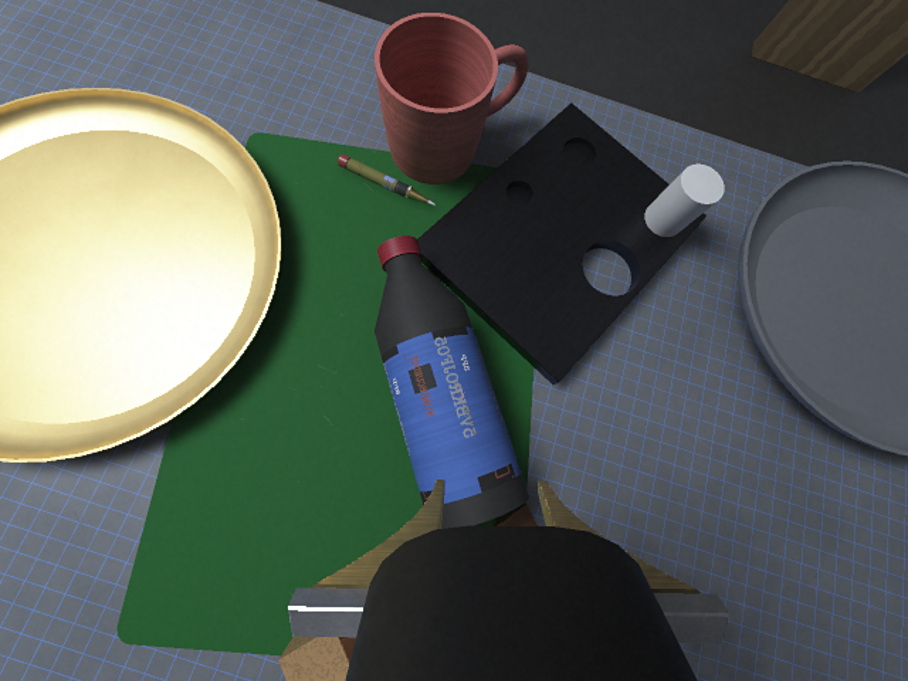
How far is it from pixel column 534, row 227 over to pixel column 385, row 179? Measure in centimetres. 12.6
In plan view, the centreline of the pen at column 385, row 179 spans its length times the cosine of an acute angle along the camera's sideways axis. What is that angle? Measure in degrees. 26
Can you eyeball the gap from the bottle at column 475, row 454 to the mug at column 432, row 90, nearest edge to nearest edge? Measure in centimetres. 6.7
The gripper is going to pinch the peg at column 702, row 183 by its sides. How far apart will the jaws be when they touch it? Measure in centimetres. 3.2
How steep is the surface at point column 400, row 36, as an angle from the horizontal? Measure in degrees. 89
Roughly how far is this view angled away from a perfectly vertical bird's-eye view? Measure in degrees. 15
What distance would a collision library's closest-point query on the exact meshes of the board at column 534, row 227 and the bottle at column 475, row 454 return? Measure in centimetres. 0.9
